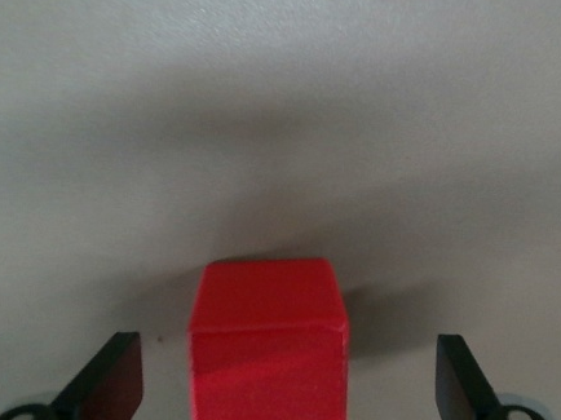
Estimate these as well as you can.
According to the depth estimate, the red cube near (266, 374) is 16cm from the camera.
